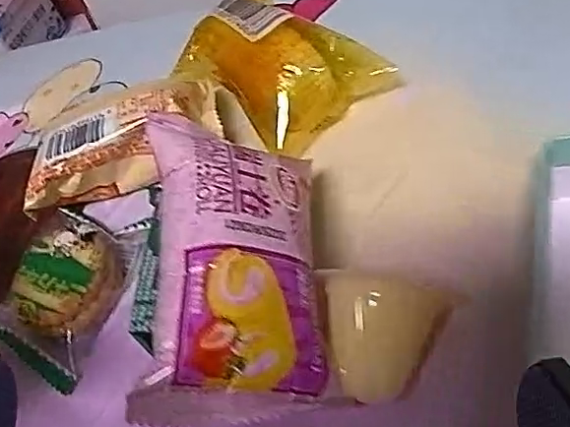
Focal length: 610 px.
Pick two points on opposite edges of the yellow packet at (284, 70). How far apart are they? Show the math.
Real size ≈ 8.1 cm
Edges: (211, 14), (344, 116)
Size in the image = √((344 - 211)² + (116 - 14)²) = 168 px
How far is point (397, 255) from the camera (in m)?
0.218
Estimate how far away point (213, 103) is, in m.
0.291
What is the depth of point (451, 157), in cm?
24.0
